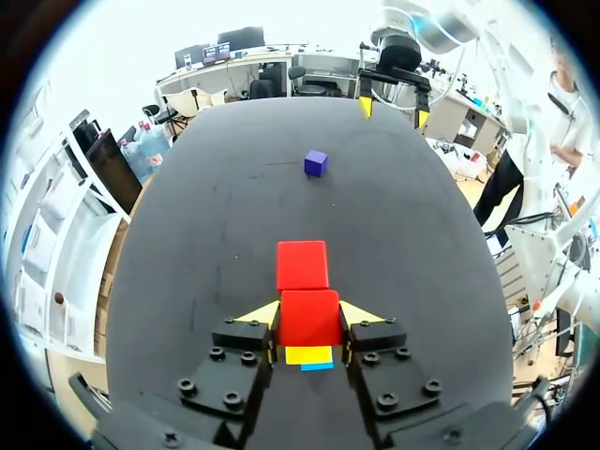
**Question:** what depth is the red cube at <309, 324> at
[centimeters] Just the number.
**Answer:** 9.1

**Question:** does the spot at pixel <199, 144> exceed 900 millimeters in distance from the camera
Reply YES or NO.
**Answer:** NO

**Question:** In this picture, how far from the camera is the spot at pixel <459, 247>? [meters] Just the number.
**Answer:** 0.262

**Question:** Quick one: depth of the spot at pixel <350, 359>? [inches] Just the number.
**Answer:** 2.8

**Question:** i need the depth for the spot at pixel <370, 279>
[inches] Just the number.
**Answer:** 9.2

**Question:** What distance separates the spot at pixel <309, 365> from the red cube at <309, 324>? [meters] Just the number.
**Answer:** 0.100

